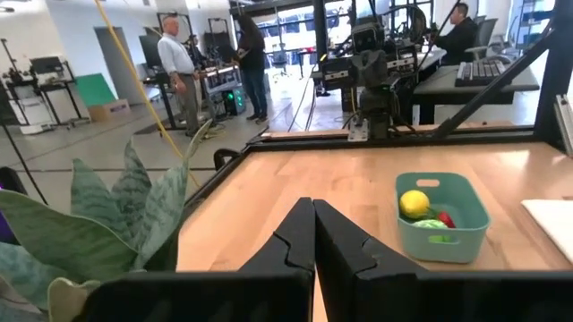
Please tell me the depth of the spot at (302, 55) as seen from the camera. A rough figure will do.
Roughly 176 in from the viewpoint.
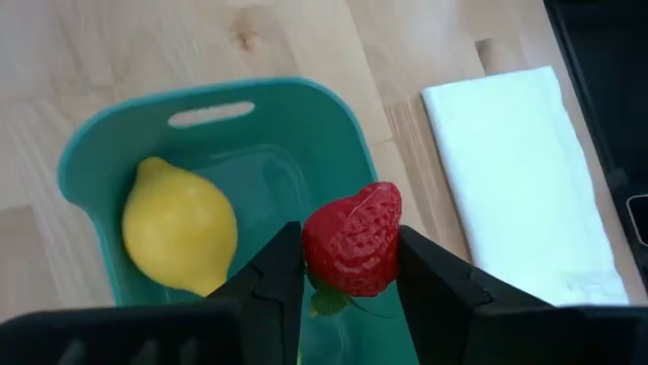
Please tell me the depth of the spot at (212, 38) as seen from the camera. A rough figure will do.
Roughly 7 in from the viewpoint.
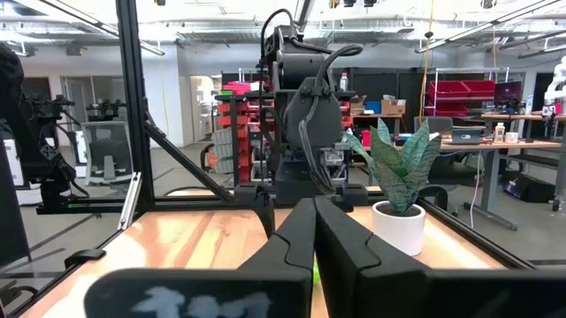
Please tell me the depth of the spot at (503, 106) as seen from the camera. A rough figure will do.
Roughly 129 in from the viewpoint.
